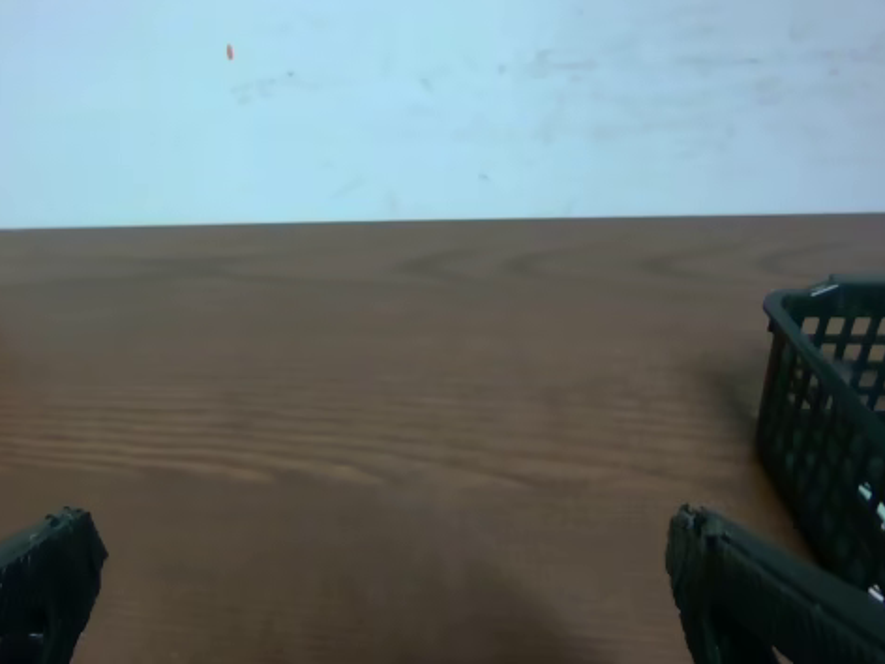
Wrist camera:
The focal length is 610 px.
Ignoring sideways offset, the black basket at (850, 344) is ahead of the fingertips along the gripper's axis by 8.1 inches.
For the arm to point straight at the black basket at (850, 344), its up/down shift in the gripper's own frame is 2.8 inches down.
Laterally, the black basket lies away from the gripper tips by 9.6 inches right.
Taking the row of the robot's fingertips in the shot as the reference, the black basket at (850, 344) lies above it.
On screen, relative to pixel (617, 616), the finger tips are higher.
